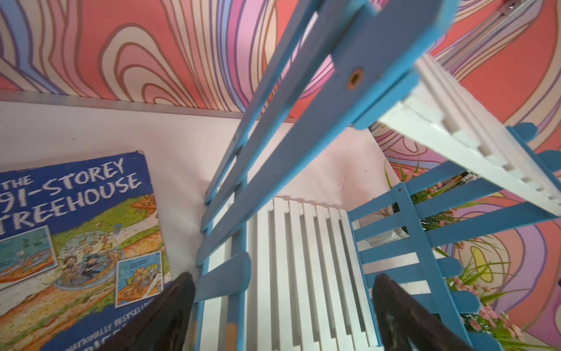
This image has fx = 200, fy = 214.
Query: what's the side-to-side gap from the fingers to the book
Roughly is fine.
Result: left by 18 cm
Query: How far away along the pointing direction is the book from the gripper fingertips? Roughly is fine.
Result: 6 cm
